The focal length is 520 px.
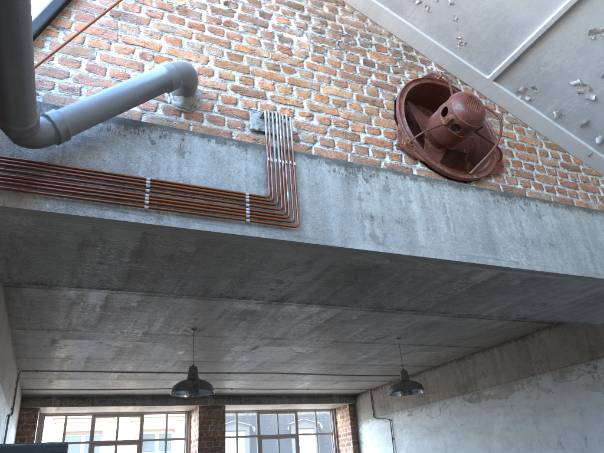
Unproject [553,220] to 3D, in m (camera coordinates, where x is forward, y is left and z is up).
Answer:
(4.27, -2.05, 0.05)

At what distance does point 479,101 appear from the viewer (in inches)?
162

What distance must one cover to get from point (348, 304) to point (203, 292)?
4.04 ft

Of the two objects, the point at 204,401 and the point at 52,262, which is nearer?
the point at 52,262

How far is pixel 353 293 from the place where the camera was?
4.09 metres

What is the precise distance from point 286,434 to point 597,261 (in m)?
9.17

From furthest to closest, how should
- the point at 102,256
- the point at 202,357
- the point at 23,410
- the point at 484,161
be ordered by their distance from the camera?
the point at 23,410 → the point at 202,357 → the point at 484,161 → the point at 102,256

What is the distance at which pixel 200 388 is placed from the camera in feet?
19.1

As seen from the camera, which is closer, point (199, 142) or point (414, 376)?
point (199, 142)

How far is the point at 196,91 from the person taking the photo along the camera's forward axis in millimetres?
3451

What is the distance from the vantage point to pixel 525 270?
3896 mm

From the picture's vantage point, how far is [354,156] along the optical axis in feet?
12.5

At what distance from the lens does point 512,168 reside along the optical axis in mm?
4523

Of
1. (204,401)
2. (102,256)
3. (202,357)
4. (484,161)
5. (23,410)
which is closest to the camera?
(102,256)

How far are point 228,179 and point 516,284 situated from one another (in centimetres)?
250

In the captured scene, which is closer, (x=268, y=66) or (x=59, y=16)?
(x=59, y=16)

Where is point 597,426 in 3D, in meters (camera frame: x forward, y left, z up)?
(6.58, -3.72, -2.52)

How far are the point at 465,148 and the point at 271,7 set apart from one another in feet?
6.63

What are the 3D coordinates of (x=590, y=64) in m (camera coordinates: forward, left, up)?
(4.30, -2.37, 1.33)

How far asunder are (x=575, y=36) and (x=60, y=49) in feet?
12.5

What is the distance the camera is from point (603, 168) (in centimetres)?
499

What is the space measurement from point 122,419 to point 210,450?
6.34 feet

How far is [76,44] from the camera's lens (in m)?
3.25
